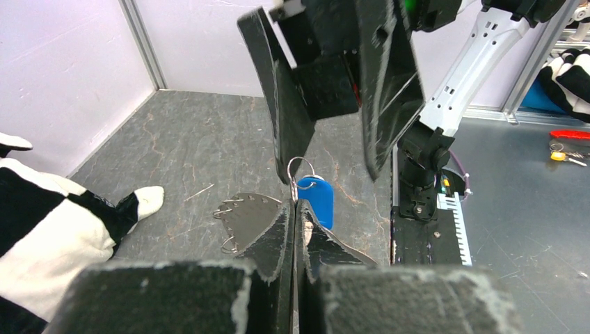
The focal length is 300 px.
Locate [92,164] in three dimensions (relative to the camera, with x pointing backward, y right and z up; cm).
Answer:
(-69.8, -48.4, 0.8)

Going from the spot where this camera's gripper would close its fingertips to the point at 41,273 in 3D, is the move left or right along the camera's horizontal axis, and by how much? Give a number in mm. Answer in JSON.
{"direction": "left", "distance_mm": 347}

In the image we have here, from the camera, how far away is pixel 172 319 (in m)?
0.03

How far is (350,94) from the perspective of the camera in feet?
0.74

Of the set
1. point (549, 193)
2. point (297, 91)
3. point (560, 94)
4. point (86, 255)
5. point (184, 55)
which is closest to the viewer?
point (297, 91)

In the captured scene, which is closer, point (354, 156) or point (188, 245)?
point (188, 245)

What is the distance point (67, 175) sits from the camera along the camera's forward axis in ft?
2.24

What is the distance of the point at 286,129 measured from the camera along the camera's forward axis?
20.5 cm

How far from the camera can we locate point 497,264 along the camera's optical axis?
1.618 feet

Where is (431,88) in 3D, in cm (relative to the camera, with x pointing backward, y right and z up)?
(-79.4, 34.8, 21.2)

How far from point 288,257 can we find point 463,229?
1.827ft

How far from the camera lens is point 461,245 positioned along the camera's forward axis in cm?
52.0

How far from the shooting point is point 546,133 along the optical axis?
719 millimetres

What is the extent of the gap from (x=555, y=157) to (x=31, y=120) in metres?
1.11

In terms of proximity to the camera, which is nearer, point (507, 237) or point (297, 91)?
point (297, 91)

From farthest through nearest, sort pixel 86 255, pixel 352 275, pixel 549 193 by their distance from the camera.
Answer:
1. pixel 549 193
2. pixel 86 255
3. pixel 352 275

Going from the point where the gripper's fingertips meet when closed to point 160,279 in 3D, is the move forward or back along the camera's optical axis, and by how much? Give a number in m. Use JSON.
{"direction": "back", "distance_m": 0.117}

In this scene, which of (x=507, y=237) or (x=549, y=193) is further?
(x=549, y=193)

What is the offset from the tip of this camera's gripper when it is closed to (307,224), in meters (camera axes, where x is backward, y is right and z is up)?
(0.041, 0.005, -0.002)

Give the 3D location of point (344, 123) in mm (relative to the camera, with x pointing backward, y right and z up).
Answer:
(-779, 114, 115)

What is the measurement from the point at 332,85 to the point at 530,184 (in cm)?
59.9

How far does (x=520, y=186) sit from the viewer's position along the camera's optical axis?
1.995 feet

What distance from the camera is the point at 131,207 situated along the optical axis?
0.56 m

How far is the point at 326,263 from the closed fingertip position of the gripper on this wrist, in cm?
7.5

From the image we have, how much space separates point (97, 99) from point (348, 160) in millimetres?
646

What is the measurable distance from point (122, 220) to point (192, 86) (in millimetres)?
550

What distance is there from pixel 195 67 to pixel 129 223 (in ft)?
1.77
